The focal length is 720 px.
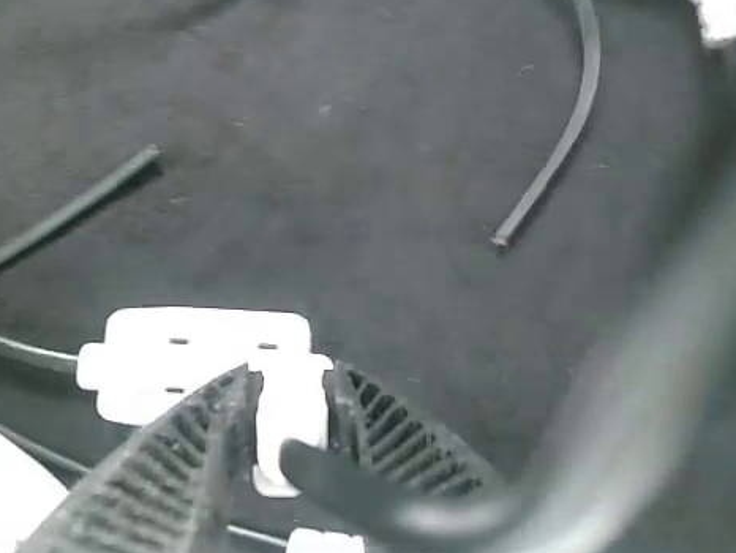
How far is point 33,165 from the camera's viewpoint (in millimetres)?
196

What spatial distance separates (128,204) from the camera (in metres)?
0.196

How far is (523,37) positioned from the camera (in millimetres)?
218

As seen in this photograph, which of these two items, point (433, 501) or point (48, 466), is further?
point (48, 466)

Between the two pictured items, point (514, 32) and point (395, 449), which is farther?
point (514, 32)

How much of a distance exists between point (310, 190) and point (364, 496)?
0.398ft

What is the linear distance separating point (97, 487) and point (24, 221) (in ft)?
0.407

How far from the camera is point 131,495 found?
90 millimetres

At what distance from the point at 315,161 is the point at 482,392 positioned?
0.079 m

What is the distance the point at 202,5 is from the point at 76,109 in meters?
0.048

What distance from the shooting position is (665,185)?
0.213 m

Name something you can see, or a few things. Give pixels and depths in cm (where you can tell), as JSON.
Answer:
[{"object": "two-prong plug", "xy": [285, 430], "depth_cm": 12.0}, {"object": "outlet socket", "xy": [195, 349]}]

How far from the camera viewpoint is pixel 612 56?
0.220 meters

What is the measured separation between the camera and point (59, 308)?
18.8 centimetres

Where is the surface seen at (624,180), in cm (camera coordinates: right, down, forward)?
(7.4, -2.8, 21.2)

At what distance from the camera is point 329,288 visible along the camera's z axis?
19.7 cm

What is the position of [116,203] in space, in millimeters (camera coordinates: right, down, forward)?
(-70, -20, 196)
